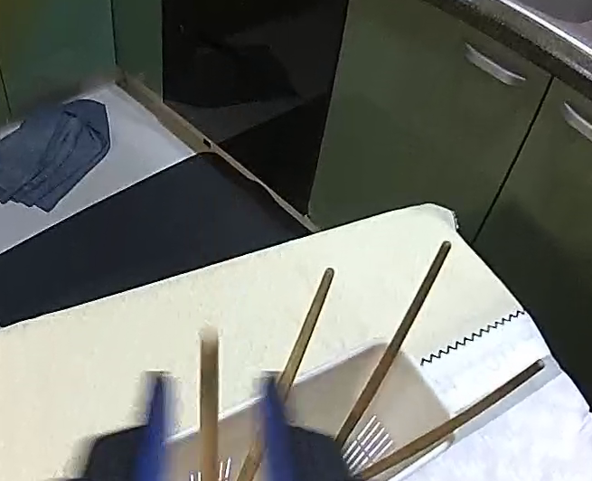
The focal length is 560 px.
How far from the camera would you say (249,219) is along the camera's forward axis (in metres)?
1.477

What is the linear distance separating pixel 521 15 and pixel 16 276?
1.233 metres

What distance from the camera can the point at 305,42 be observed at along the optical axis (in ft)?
3.583

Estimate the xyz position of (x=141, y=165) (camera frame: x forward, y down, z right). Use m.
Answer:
(1.576, -0.224, -0.449)

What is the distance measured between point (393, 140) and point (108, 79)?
114.3 centimetres

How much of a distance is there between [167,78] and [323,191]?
621 mm

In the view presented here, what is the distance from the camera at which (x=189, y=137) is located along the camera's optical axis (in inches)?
64.10

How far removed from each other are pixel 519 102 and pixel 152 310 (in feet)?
2.173

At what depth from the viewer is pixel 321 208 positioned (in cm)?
133.0

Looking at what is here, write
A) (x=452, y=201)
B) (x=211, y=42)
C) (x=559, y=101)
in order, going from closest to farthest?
(x=559, y=101)
(x=452, y=201)
(x=211, y=42)

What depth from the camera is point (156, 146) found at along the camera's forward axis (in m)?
1.639

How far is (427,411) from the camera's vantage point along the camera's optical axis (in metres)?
0.253

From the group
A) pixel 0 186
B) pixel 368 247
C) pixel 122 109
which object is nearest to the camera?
pixel 368 247

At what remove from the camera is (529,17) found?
0.780 metres

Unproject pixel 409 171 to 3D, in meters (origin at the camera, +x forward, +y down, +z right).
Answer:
(1.063, -0.134, 0.223)

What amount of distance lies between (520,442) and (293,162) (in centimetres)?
100.6

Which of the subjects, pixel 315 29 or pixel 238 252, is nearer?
pixel 315 29

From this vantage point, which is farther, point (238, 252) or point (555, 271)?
point (238, 252)

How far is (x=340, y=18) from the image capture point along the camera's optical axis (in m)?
0.994

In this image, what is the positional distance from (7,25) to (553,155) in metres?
1.409

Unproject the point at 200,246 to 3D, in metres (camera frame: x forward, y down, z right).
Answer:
(1.393, 0.015, -0.241)

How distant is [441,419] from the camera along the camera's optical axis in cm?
24.5
